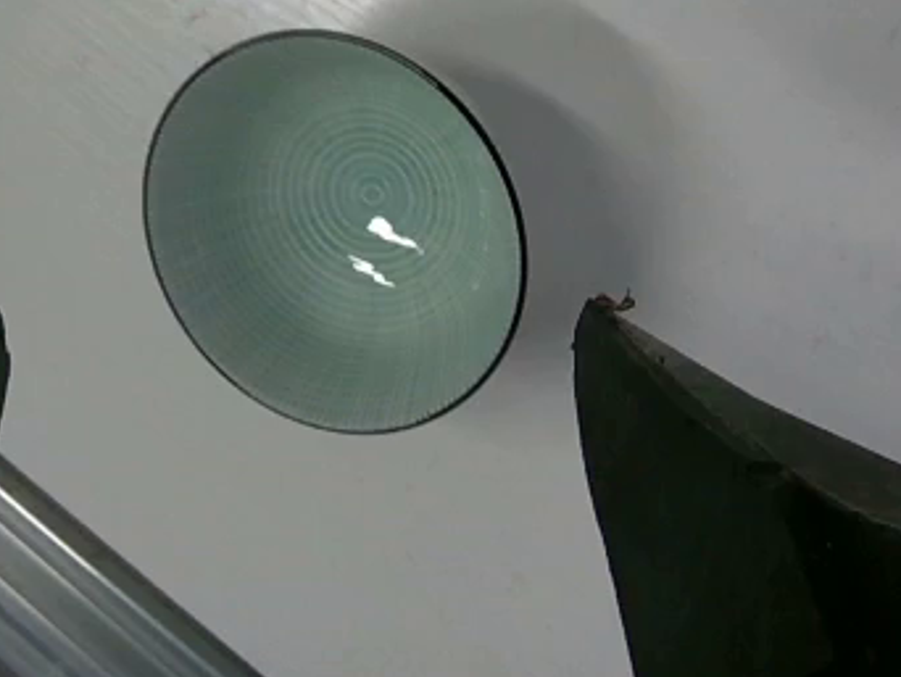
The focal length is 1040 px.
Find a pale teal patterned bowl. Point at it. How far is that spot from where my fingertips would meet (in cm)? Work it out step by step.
Where the fingertips would meet: at (285, 331), depth ≈ 14.9 cm
Pale teal patterned bowl: at (333, 214), depth ≈ 32.0 cm
Forward = object depth − fingertip depth = 32.0 − 14.9 = 17.1 cm
Right of the fingertips ≈ 0.9 cm
Down from the fingertips ≈ -1.5 cm
Total distance = √(forward² + right² + down²) = √(17.1² + 0.9² + (-1.5)²) = 17.2 cm
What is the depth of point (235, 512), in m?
0.40
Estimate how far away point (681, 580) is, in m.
0.10
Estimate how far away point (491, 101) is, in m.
0.31
